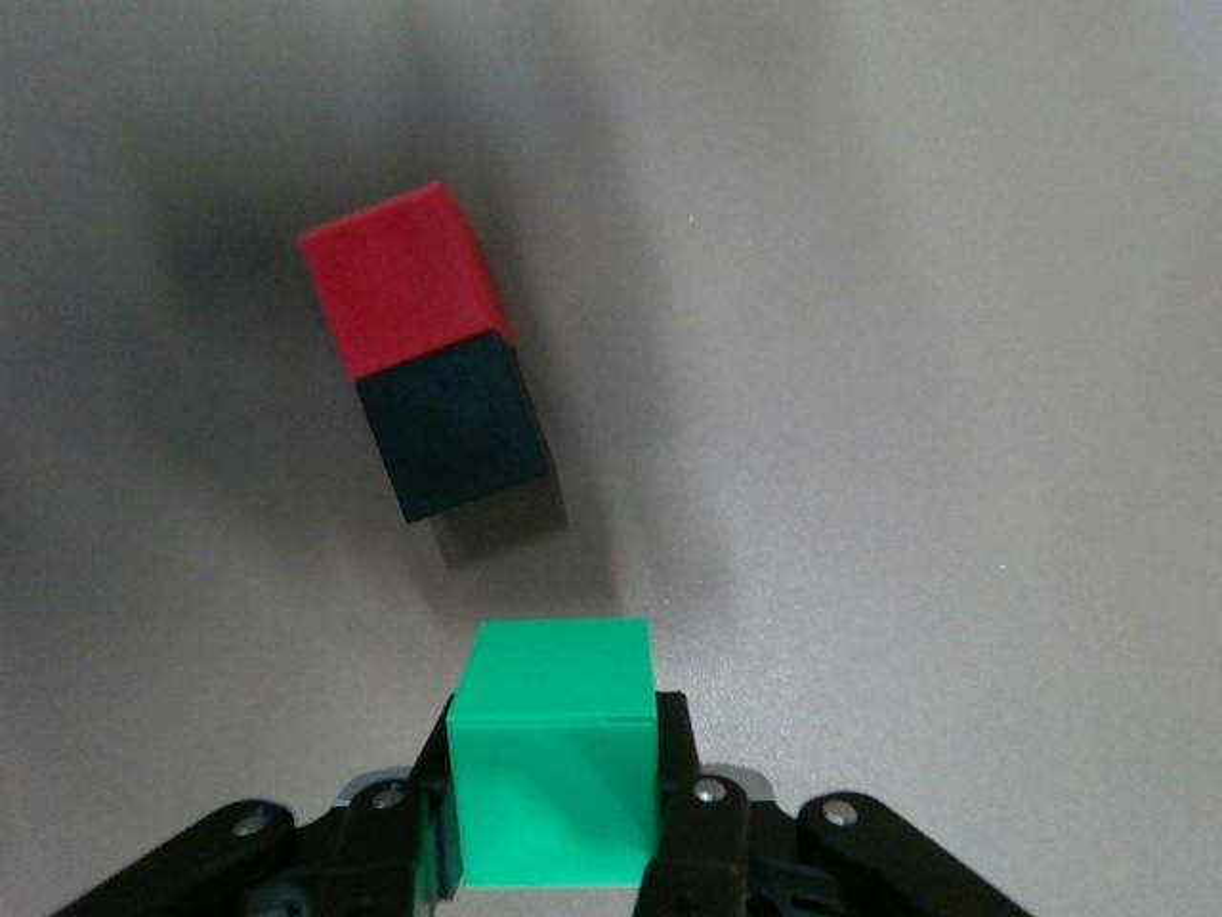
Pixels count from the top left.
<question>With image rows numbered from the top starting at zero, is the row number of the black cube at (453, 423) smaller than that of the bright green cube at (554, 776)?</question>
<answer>Yes.</answer>
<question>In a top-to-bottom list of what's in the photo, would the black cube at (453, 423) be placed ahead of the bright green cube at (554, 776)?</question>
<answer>Yes.</answer>
